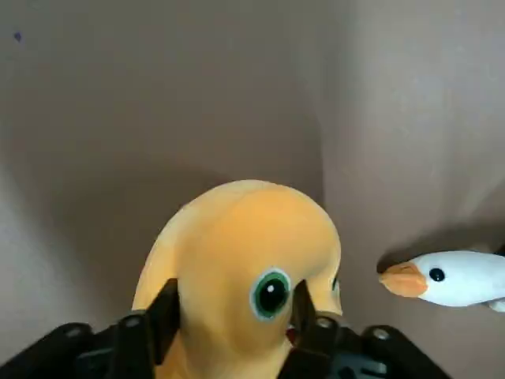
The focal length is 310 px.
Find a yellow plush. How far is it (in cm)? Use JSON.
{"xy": [239, 246], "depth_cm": 12.7}
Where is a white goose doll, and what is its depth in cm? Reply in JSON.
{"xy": [460, 278], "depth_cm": 25.4}
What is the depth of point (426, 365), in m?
0.08
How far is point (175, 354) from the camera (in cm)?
12.9
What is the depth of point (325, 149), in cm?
22.3
